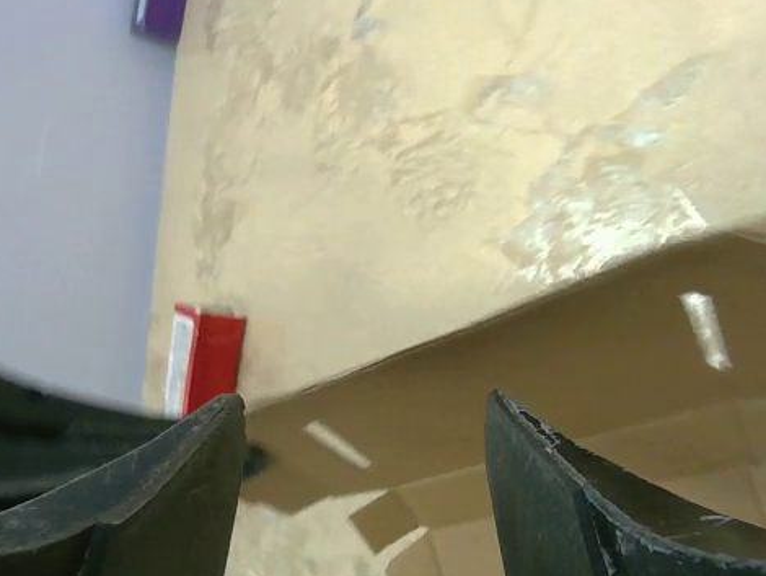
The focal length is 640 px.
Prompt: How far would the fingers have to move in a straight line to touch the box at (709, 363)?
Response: 11.4 cm

